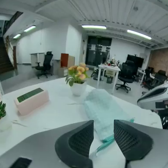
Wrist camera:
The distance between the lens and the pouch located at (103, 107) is 21.8 cm.
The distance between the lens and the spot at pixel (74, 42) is 343.2 cm.
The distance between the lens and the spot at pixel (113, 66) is 194.4 cm.
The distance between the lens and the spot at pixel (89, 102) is 24.1 cm.
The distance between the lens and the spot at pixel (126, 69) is 203.3 cm.
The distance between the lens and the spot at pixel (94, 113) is 20.2 cm.
